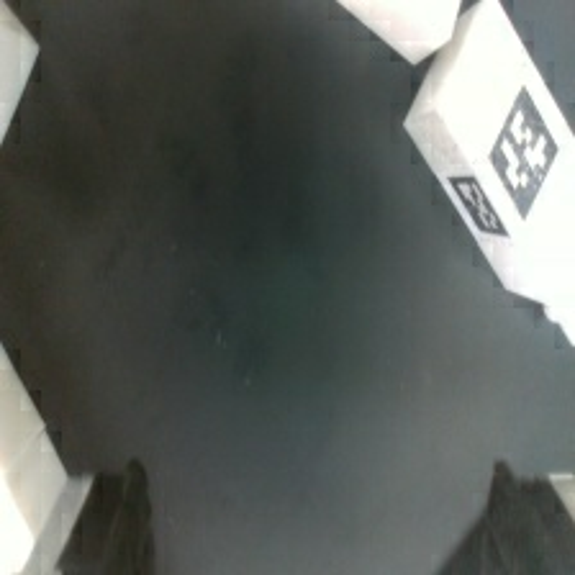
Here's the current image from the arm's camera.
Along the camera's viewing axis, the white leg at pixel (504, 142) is 5.7 in out.
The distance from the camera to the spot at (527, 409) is 7.3 in.
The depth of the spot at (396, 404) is 7.0 in.
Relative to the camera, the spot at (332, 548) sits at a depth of 7.0 in.
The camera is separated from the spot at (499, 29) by 5.6 in.
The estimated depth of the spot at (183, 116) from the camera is 6.2 in.
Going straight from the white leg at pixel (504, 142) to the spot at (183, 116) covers 4.7 in.
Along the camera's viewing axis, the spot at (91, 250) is 6.2 in out.
